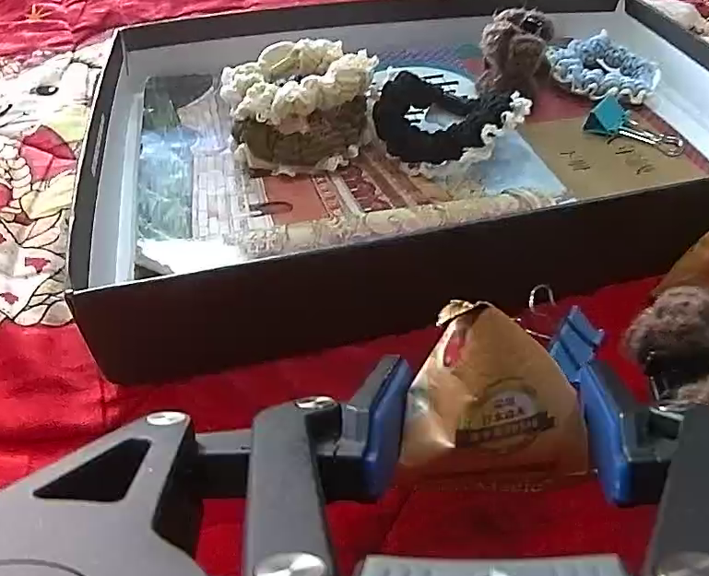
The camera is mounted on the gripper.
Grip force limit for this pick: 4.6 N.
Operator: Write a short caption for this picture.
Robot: A robot gripper closes in on a pyramid-shaped packet beside a box of hair accessories.
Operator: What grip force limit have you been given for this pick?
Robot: 4.6 N
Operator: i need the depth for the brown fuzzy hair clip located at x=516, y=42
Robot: 30.4 centimeters.
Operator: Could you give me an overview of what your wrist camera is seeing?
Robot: My gripper's jaws are either side of a golden-brown, pyramid-shaped packet on a red patterned cloth. Behind it is a shallow dark box with a pale inside, holding ruffled scrunchies, a fuzzy brown item and a teal binder clip. A blue binder clip and another fuzzy brown item lie outside the box.
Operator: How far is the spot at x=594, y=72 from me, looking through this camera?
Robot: 33.5 centimeters.
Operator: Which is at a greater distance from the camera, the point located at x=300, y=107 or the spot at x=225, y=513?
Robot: The point located at x=300, y=107.
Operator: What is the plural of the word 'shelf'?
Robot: Shelves
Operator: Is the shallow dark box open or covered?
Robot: Open at the top
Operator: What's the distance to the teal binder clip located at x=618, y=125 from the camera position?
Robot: 31.4 centimeters.
